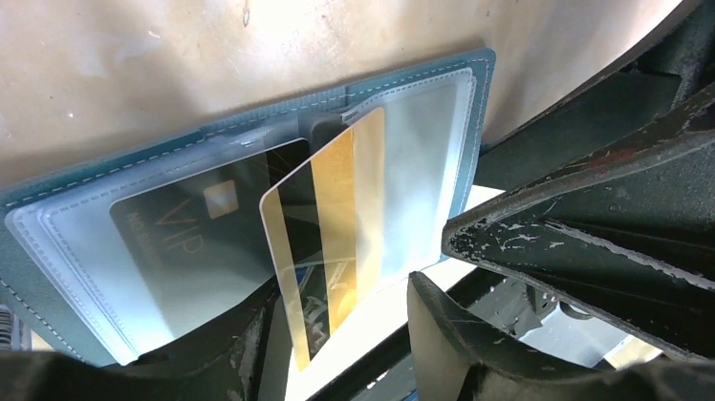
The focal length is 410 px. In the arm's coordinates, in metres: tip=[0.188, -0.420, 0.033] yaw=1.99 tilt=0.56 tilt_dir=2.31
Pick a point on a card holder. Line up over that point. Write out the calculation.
Card holder: pixel (36, 236)
Spot straight below the gripper: (340, 272)
Error right in the image ~ -0.078 m
Error up in the image ~ 0.048 m
Image right, in the arm's axes = (cos(yaw), sin(yaw)) = (cos(1.99), sin(1.99)) = (-0.407, 0.913)
Image up, in the arm's axes = (-sin(yaw), cos(yaw)) = (-0.913, -0.407)
Move = error right * image right + error up * image up = -0.078 * (-0.407, 0.913) + 0.048 * (-0.913, -0.407) = (-0.012, -0.091) m
Target = tip + move = (0.188, -0.420) + (-0.012, -0.091) = (0.176, -0.511) m
Length of the move = sqrt((-0.012)**2 + (-0.091)**2) = 0.092 m
Lined up before moving (within 0.02 m)? 0.092 >= 0.02, so no
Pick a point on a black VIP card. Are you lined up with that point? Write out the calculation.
Black VIP card: pixel (188, 224)
Spot straight below the gripper: (340, 272)
Error right in the image ~ -0.045 m
Error up in the image ~ 0.039 m
Image right, in the arm's axes = (cos(yaw), sin(yaw)) = (cos(1.99), sin(1.99)) = (-0.407, 0.913)
Image up, in the arm's axes = (-sin(yaw), cos(yaw)) = (-0.913, -0.407)
Move = error right * image right + error up * image up = -0.045 * (-0.407, 0.913) + 0.039 * (-0.913, -0.407) = (-0.017, -0.057) m
Target = tip + move = (0.188, -0.420) + (-0.017, -0.057) = (0.171, -0.477) m
Length of the move = sqrt((-0.017)**2 + (-0.057)**2) = 0.059 m
Lined up (within 0.02 m)? 0.059 >= 0.02, so no
